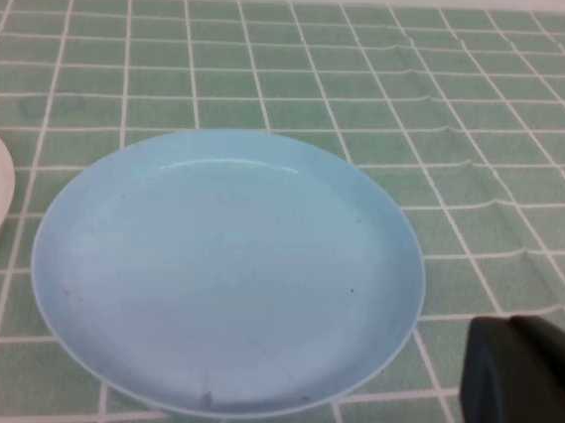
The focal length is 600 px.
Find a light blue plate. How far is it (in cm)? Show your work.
Position in the image: (228, 274)
Opposite edges: (33, 274), (423, 274)
Span in pixels = 423 − 33 = 390 px
Actual span ≈ 18.3 cm
Distance = focal length × actual span ÷ span in pixels = 600 × 18.3 ÷ 390 = 28.2 cm
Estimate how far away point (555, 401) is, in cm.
8.1
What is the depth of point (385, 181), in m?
0.374
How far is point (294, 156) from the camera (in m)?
0.360
